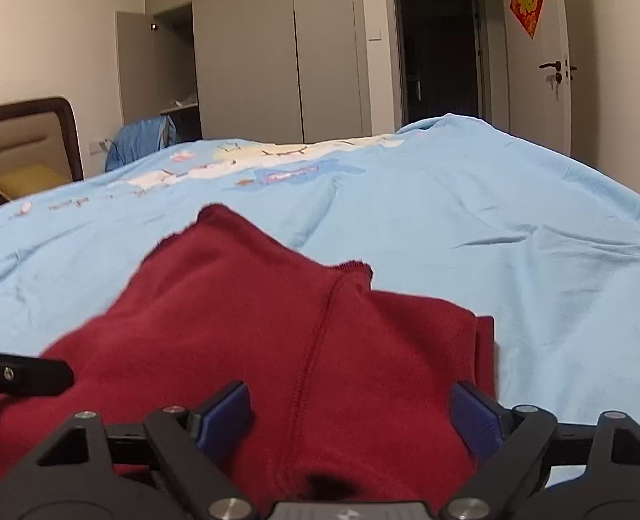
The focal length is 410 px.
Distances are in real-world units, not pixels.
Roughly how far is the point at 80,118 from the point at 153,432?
3007 mm

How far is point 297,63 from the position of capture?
8.897 feet

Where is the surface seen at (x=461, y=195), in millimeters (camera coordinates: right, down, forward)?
(171, -81, 473)

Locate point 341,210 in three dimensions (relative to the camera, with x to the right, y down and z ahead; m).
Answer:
(0.025, -0.060, 0.483)

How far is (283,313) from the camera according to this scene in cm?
17.7

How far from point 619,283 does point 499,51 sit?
396.0cm

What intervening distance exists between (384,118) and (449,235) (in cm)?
258.5

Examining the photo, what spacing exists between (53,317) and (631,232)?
0.56m

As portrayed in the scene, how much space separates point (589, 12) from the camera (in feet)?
5.51

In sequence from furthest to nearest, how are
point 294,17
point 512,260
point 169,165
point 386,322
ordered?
point 294,17
point 169,165
point 512,260
point 386,322

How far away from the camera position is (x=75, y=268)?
44.0 cm

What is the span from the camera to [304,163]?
995mm

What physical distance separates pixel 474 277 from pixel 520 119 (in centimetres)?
251.7

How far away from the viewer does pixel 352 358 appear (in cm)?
15.0

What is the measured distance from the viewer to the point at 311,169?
0.82m

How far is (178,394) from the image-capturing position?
0.441ft

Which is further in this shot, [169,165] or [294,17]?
[294,17]

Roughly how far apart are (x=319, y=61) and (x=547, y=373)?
9.527ft

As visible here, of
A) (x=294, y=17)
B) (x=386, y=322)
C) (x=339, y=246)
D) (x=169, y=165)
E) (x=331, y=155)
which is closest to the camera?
(x=386, y=322)

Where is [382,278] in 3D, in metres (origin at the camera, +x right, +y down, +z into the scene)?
(0.046, 0.014, 0.297)

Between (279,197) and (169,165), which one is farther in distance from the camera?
(169,165)

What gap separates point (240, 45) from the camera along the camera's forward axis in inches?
108.13

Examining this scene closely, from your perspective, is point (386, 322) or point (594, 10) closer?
point (386, 322)
